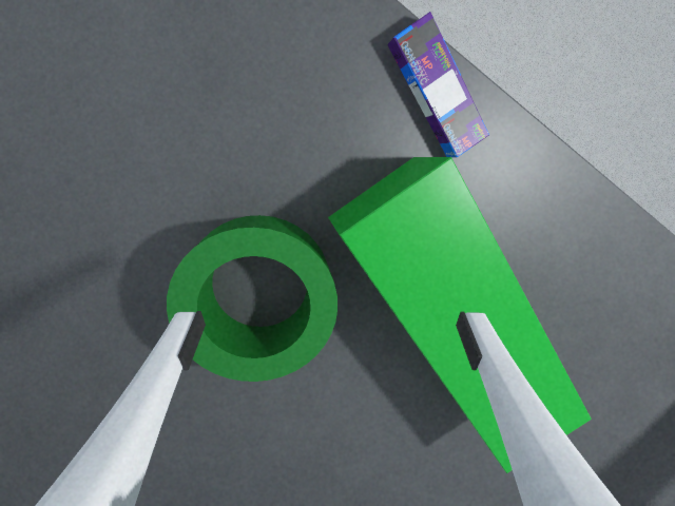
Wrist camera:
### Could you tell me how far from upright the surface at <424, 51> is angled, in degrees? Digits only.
90

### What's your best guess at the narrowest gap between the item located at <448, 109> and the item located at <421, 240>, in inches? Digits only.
0.9

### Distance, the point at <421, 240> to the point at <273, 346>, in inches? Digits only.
5.3

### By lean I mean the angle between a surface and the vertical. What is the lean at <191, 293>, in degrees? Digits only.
90

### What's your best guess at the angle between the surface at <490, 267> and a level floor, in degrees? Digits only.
0

